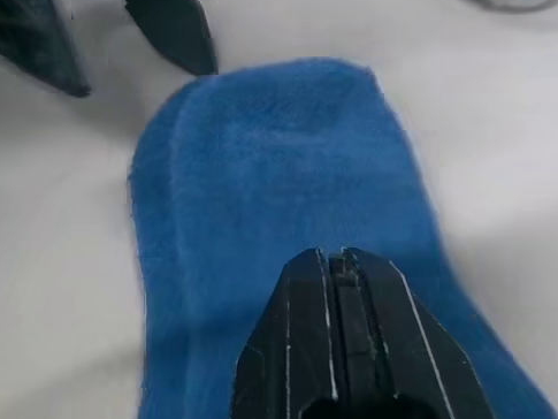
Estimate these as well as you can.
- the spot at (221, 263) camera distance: 11 centimetres
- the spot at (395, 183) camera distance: 13 centimetres
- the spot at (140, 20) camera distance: 20 centimetres
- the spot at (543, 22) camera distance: 22 centimetres
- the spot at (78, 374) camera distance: 12 centimetres
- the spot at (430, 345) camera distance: 6 centimetres
